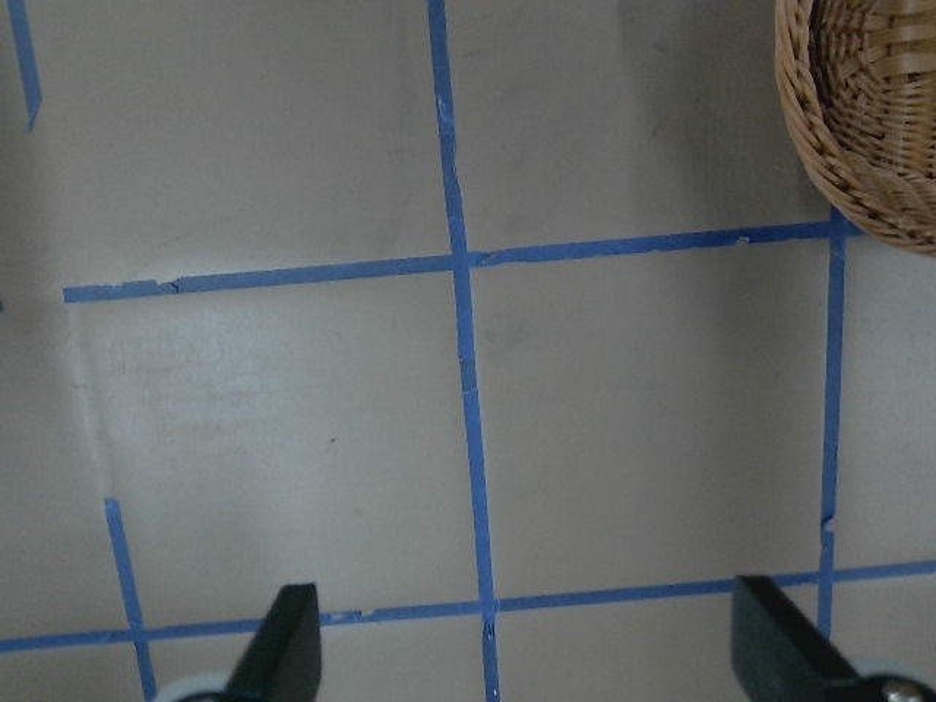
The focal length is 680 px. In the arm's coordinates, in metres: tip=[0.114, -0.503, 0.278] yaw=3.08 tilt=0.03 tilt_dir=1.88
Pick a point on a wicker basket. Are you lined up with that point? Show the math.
Wicker basket: pixel (856, 59)
Where the gripper would land: (485, 378)
Offset right in the image ≈ 0.216 m
Offset up in the image ≈ 0.188 m
Image right, in the arm's axes = (cos(yaw), sin(yaw)) = (cos(3.08), sin(3.08)) = (-0.998, 0.062)
Image up, in the arm's axes = (-sin(yaw), cos(yaw)) = (-0.062, -0.998)
Move = offset right × image right + offset up × image up = 0.216 × (-0.998, 0.062) + 0.188 × (-0.062, -0.998) = (-0.227, -0.174) m
Goal = tip + move = (0.114, -0.503) + (-0.227, -0.174) = (-0.113, -0.677) m
Distance to move = √((-0.227)² + (-0.174)²) = 0.286 m
Lined up (within 0.02 m)? 0.286 ≥ 0.02, so no
